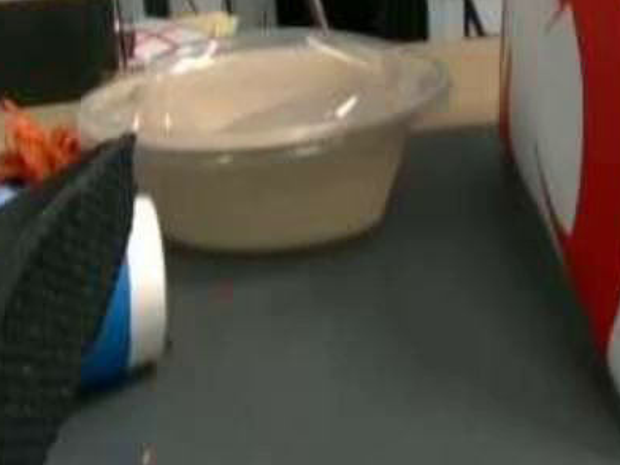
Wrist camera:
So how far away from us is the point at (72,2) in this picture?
Around 70.0 cm.
